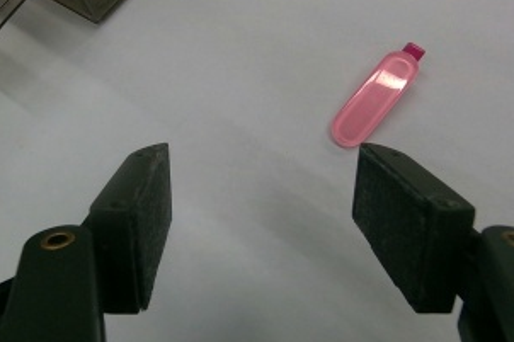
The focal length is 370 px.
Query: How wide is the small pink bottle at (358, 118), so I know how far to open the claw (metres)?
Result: It's about 0.014 m across.
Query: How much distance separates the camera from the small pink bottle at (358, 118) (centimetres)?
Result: About 15.0 cm.
